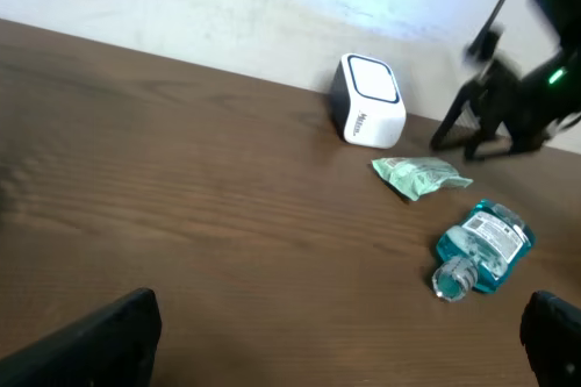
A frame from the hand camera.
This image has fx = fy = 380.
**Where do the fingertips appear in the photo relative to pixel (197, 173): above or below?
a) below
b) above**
a) below

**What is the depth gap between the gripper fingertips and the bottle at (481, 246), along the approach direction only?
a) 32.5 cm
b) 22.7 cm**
b) 22.7 cm

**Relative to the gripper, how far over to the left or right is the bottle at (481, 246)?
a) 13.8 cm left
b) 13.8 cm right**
b) 13.8 cm right

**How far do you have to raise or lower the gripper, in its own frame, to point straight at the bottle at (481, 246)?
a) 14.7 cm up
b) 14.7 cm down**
b) 14.7 cm down

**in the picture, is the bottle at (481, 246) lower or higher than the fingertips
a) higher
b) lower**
a) higher

